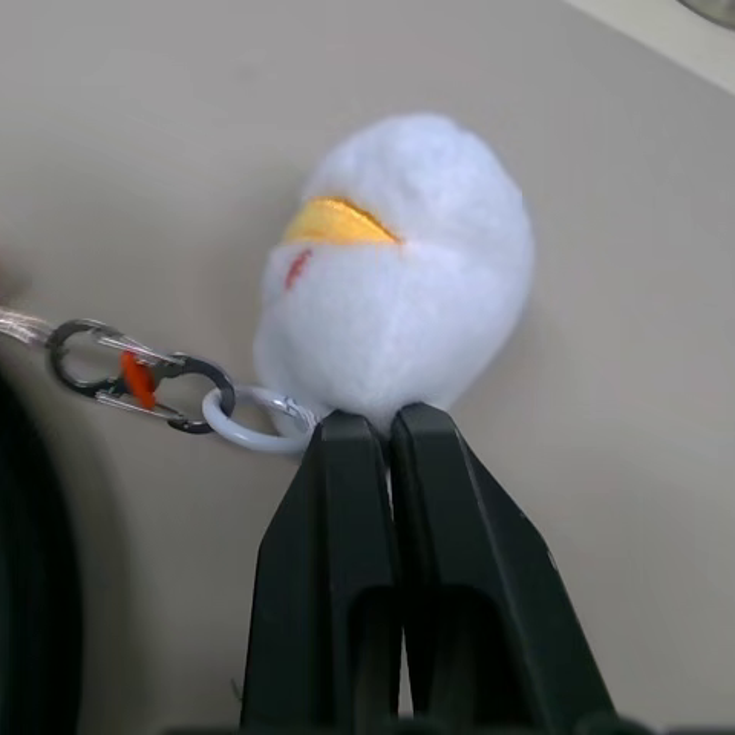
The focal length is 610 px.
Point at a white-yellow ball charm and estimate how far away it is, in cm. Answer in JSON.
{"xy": [397, 274], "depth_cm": 9.6}
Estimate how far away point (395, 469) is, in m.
0.077
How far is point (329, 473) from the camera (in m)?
0.074
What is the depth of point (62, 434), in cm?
12.3
